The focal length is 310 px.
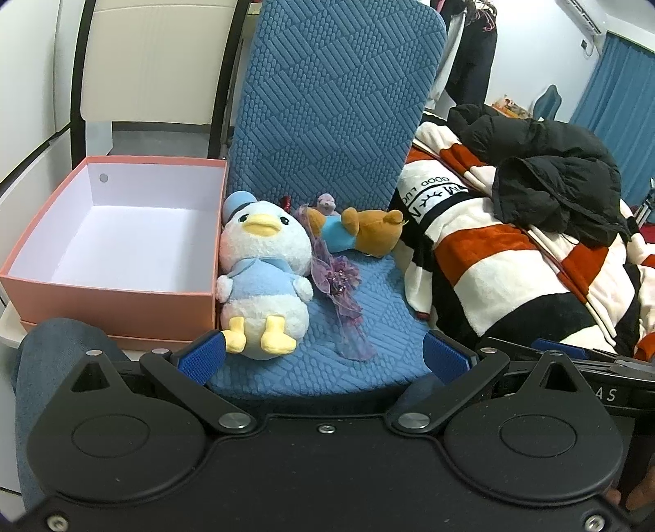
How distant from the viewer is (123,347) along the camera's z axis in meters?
0.33

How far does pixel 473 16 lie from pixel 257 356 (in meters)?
1.97

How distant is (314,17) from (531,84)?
2517 millimetres

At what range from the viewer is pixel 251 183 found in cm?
58.7

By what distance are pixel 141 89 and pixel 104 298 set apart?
42.3 cm

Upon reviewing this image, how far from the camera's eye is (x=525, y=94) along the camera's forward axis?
75.82 inches

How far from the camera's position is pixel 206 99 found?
496 mm

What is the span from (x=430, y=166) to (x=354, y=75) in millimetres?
297

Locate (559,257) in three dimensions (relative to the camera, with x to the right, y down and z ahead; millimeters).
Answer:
(489, -3, 512)

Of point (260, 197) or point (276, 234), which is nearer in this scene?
point (276, 234)

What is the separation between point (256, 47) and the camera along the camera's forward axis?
0.43 metres

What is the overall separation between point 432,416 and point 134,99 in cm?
65.9

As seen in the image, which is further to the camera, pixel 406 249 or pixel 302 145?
pixel 406 249

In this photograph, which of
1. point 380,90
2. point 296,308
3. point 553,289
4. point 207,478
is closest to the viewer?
point 207,478

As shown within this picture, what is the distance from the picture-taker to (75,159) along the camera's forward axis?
0.47 meters

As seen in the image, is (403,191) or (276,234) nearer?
(276,234)

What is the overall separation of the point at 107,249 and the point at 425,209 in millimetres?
629

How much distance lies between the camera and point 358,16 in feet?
1.41

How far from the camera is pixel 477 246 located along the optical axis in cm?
50.1

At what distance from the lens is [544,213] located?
0.54 metres

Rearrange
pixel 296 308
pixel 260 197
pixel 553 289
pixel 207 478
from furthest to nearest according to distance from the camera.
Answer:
pixel 260 197
pixel 553 289
pixel 296 308
pixel 207 478

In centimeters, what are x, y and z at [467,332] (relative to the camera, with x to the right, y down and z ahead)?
(22.9, 12.1, 45.4)

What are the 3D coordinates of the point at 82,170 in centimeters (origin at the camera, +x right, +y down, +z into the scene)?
(-48.5, -17.5, 44.5)
